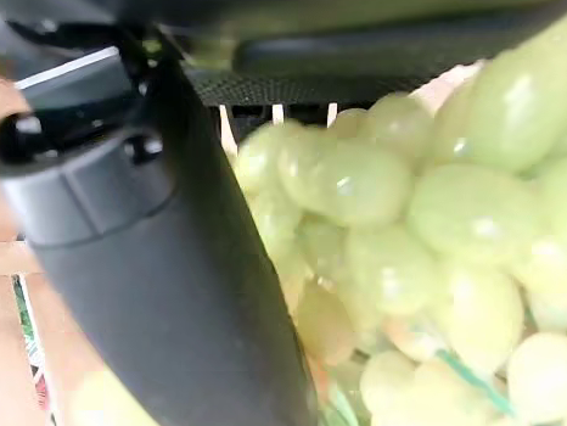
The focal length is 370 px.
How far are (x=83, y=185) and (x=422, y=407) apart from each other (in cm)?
10.6

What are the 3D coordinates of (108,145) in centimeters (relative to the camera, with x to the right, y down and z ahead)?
(-2.4, -0.9, 4.8)

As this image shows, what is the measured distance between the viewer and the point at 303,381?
0.287ft

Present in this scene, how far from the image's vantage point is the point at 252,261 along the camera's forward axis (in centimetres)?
6.9

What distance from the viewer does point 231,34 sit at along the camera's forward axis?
0.165ft

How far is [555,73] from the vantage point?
91 millimetres

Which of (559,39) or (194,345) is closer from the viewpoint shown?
(194,345)

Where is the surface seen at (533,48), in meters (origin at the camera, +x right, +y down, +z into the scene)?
(0.060, -0.040, 0.091)

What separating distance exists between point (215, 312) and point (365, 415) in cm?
7.3

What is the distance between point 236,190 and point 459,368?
8.5cm

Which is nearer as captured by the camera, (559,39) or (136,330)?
(136,330)

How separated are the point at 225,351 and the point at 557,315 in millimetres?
88

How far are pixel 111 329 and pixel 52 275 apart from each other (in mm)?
14

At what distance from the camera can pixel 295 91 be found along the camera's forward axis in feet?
0.265

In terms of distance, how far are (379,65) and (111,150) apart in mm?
42

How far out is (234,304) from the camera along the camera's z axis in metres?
0.065

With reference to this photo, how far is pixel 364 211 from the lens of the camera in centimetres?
9.7

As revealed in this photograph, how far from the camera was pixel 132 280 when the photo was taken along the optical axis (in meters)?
0.057

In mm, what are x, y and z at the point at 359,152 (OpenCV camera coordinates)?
(20, -16, 98)

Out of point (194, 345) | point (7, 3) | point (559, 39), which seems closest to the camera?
point (7, 3)

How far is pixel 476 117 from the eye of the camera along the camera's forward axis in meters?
0.096

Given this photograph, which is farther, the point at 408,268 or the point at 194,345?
the point at 408,268

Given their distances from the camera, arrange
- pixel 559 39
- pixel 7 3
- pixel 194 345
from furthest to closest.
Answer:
pixel 559 39
pixel 194 345
pixel 7 3
